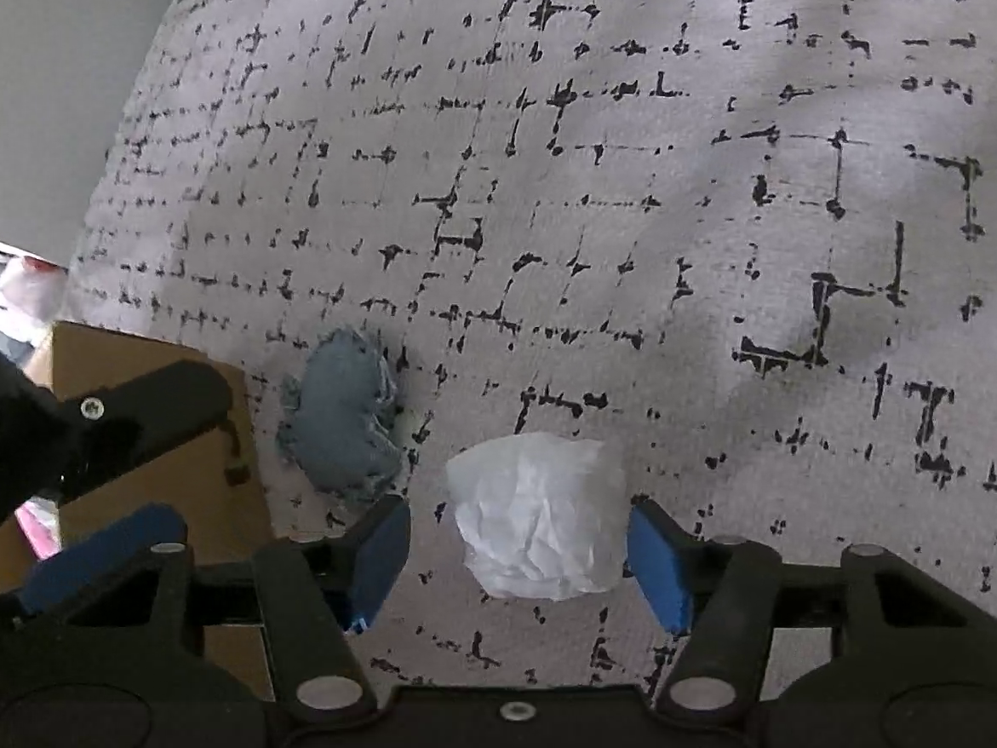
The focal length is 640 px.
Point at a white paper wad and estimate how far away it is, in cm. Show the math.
Position in the image: (539, 516)
Opposite edges: (529, 433), (555, 600)
Size in pixels = √((555 − 529)² + (600 − 433)²) = 169 px
Actual size ≈ 4.3 cm
Distance from the camera = focal length × actual size ÷ size in pixels = 640 × 4.3 ÷ 169 = 16.3 cm
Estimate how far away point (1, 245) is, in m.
1.00
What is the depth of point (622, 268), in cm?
18.5
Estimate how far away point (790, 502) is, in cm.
14.9
